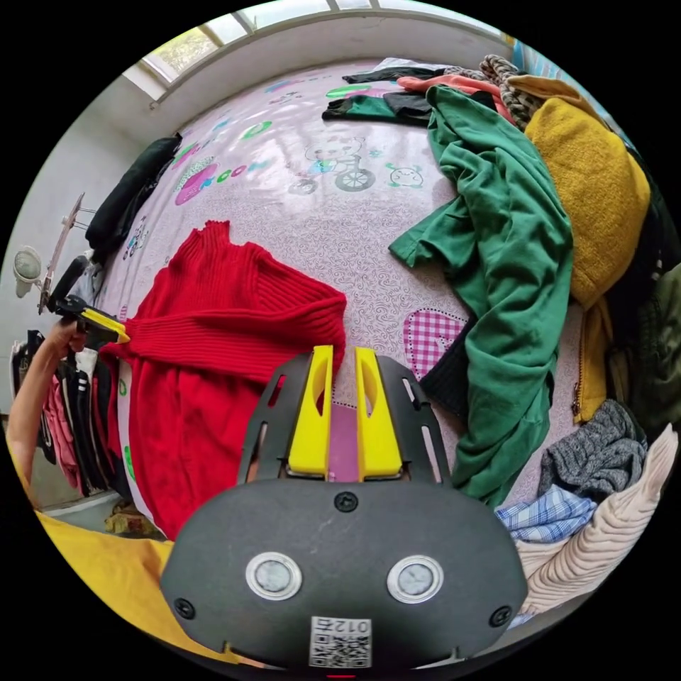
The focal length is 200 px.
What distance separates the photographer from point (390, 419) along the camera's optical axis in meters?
0.07

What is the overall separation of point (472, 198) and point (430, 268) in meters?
0.08

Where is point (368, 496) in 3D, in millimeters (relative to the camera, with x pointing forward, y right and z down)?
(45, 7, 40)

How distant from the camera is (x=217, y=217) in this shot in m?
0.24

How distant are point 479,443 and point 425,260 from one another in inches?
6.07

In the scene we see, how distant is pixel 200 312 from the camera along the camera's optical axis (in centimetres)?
18.8

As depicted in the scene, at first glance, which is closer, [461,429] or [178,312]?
[461,429]

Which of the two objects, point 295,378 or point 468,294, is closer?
point 295,378

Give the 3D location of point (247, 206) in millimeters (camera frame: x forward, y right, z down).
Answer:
(230, -140, -206)

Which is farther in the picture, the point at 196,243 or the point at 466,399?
the point at 196,243

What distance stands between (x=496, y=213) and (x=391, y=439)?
0.602ft

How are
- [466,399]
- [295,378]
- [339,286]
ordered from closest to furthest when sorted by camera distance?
[295,378]
[466,399]
[339,286]

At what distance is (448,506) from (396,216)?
0.24 m

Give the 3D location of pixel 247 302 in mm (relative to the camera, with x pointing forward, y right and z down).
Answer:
(187, -97, -45)

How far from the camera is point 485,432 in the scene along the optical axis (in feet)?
0.35

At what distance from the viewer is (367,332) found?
181mm

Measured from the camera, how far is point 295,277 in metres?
0.19

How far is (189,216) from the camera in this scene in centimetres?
26.2

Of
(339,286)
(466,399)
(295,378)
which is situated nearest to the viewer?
(295,378)

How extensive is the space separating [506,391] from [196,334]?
0.948 feet

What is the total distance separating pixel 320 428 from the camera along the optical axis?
0.07 metres

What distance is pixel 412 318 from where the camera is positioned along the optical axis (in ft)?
0.57

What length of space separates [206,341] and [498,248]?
0.29m
